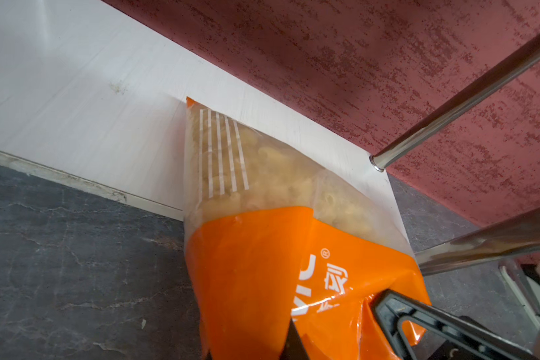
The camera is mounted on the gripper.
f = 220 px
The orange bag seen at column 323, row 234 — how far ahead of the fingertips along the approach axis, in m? 0.042 m from the fingertips.
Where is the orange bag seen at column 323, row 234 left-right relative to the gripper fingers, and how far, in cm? Roughly 4.0 cm right for the orange bag seen at column 323, row 234.
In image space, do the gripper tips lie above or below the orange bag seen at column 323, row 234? The gripper tips appear below the orange bag seen at column 323, row 234 in the photo.
